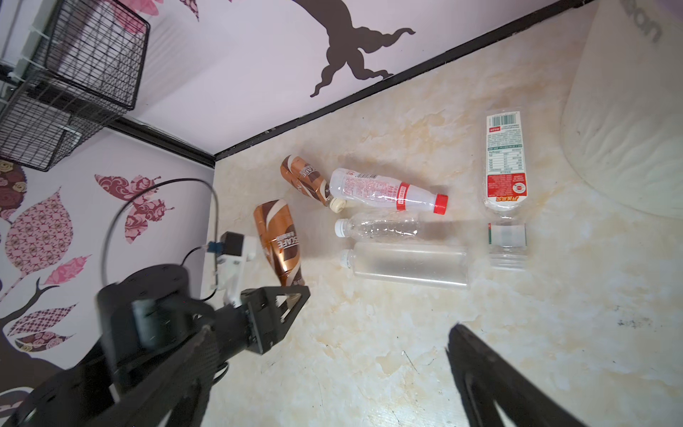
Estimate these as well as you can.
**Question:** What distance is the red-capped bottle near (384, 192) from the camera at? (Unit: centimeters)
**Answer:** 40.2

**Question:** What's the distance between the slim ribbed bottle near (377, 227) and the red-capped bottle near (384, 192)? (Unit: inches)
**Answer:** 2.6

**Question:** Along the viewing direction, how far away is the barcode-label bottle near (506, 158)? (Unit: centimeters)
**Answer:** 31.2

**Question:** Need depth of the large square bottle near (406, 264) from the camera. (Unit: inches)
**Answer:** 15.1

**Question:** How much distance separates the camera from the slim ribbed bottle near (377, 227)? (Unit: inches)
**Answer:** 17.0

